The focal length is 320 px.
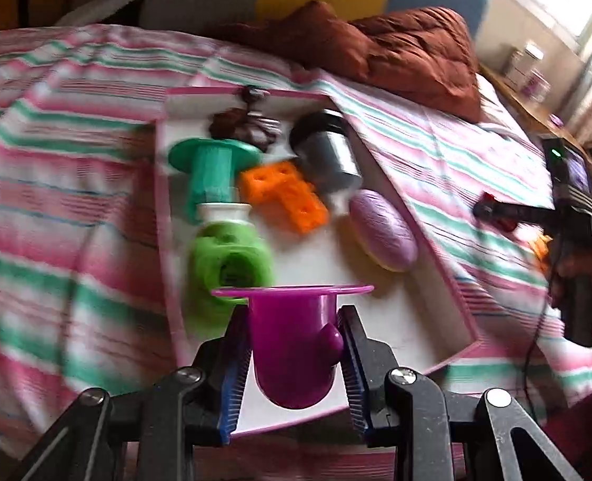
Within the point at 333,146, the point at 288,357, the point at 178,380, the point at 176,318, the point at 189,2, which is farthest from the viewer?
the point at 189,2

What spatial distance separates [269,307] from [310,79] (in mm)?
407

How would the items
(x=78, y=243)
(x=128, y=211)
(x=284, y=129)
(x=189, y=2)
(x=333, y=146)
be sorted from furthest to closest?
(x=189, y=2) > (x=284, y=129) > (x=333, y=146) > (x=128, y=211) > (x=78, y=243)

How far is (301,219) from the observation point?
0.757 ft

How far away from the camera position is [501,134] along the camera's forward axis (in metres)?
0.598

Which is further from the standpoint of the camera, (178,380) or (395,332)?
(395,332)

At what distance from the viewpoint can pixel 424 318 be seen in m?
0.229

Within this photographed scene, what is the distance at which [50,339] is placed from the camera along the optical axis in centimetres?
14.5

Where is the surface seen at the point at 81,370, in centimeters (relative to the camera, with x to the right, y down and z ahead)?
(-11.8, 7.3, 13.9)

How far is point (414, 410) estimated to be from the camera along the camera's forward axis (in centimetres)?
6.3

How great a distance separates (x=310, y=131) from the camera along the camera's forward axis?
25.9 centimetres

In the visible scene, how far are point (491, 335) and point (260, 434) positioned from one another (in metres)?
0.210

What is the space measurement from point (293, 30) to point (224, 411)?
484 mm

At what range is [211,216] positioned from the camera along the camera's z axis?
0.597ft

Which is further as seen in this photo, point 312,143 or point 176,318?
point 312,143

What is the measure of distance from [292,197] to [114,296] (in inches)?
5.62

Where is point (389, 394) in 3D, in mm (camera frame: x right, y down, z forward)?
(24, 39, 73)

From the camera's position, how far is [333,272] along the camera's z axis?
0.231 metres

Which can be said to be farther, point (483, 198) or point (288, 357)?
point (483, 198)

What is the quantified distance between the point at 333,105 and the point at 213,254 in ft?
0.815

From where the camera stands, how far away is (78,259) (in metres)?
0.181

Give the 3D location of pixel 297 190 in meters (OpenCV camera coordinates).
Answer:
(0.001, -0.037, 0.239)

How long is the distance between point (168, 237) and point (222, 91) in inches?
7.36
